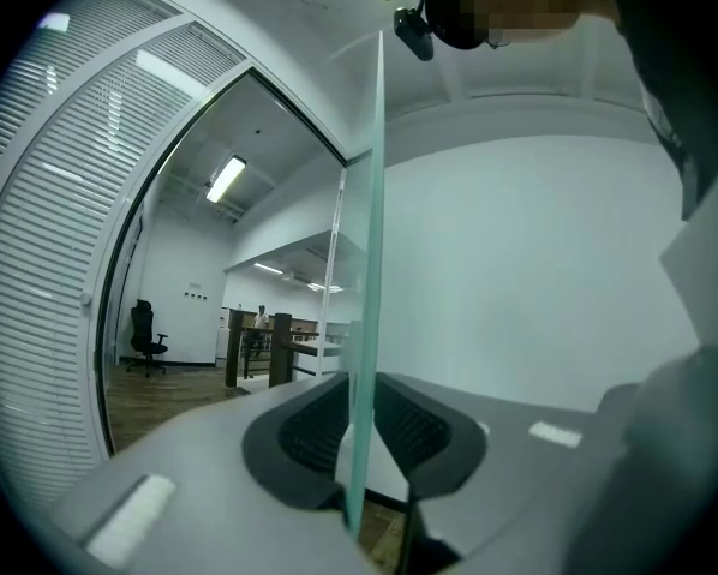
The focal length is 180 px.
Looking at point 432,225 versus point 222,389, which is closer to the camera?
point 432,225

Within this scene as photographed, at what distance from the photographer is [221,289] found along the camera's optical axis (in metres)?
3.219

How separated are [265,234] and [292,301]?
6.238 ft

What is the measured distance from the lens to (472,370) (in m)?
0.755

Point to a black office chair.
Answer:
[145, 336]

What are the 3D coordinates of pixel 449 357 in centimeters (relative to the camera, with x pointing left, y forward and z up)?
(-45.0, 81.4, -34.9)

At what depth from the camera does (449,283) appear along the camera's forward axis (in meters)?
0.894

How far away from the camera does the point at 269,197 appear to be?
9.218ft

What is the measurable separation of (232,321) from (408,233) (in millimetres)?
2702

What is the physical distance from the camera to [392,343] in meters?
0.969

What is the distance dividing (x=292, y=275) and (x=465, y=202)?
3685mm

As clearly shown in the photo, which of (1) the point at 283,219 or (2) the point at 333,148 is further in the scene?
(1) the point at 283,219

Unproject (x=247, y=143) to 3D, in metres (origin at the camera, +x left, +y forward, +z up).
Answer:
(1.663, 2.035, 2.140)

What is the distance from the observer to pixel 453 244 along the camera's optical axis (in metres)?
0.929

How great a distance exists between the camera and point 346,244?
95.2cm

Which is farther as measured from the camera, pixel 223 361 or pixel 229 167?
pixel 223 361

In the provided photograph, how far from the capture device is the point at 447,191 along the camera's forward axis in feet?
3.306

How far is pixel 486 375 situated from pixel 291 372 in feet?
4.865
